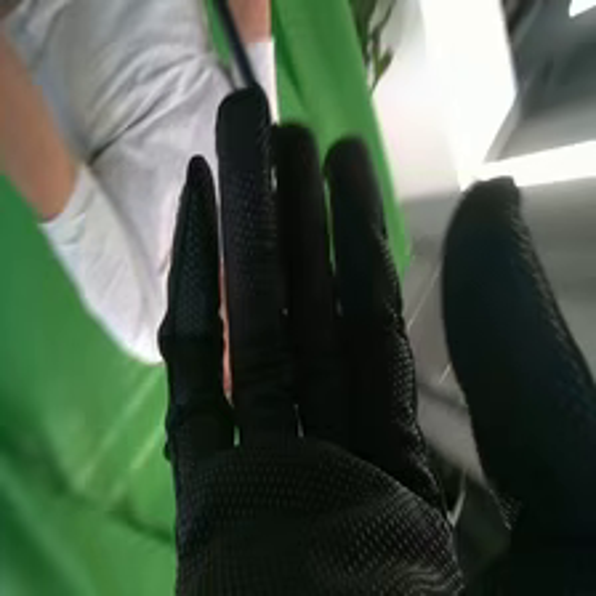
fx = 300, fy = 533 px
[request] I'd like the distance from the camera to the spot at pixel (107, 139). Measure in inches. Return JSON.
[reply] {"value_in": 24.0}
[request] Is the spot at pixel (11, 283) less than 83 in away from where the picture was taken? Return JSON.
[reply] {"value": true}
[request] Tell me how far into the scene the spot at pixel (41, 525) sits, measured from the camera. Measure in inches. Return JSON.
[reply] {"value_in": 43.8}
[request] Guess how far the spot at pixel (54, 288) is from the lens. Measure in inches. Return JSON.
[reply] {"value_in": 42.0}
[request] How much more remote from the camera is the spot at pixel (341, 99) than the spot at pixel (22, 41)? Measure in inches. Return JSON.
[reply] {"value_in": 33.3}
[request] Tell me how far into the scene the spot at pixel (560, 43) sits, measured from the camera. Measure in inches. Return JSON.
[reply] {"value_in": 88.2}
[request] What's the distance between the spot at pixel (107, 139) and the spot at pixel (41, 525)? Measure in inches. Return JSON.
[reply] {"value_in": 39.8}
